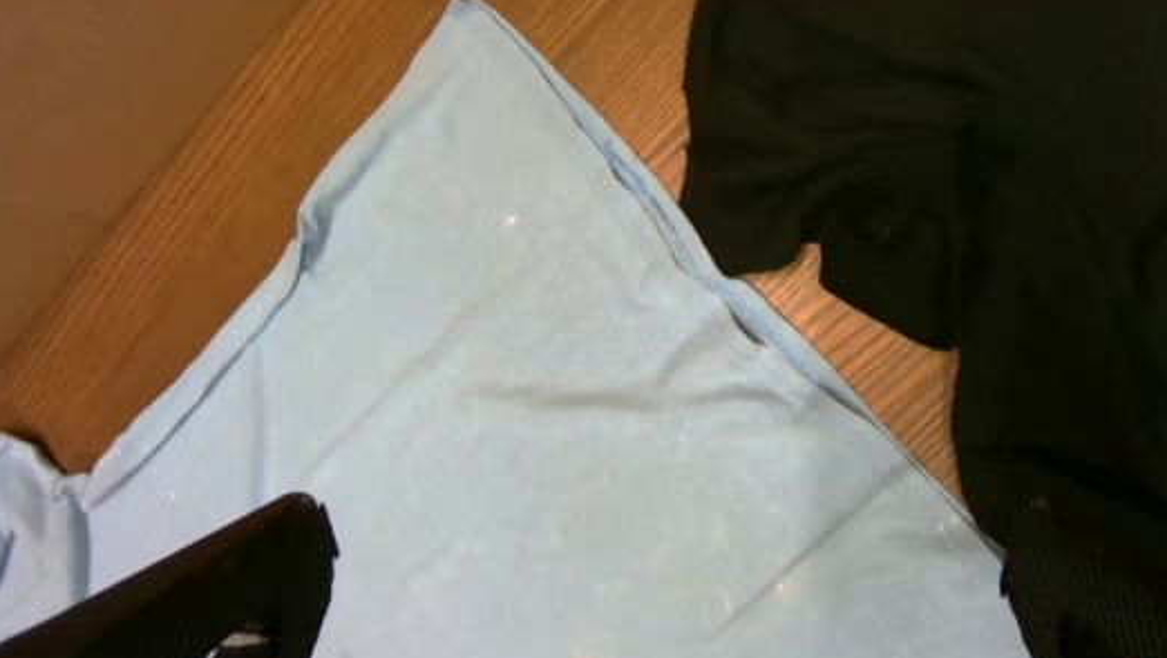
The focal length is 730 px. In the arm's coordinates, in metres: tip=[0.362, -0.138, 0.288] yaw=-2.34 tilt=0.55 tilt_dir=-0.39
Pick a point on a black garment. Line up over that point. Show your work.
Black garment: at (1040, 68)
Where the gripper would land: (794, 377)
Gap right in the image ~ 0.122 m
Gap up in the image ~ 0.153 m
Image right, in the arm's axes = (cos(yaw), sin(yaw)) = (cos(-2.34), sin(-2.34)) = (-0.696, -0.718)
Image up, in the arm's axes = (-sin(yaw), cos(yaw)) = (0.718, -0.696)
Move = gap right * image right + gap up * image up = 0.122 * (-0.696, -0.718) + 0.153 * (0.718, -0.696) = (0.025, -0.194) m
New position = tip + move = (0.362, -0.138) + (0.025, -0.194) = (0.387, -0.332) m
Distance to move = sqrt(0.025**2 + (-0.194)**2) = 0.196 m
Lined up already (within 0.02 m)? 0.196 >= 0.02, so no
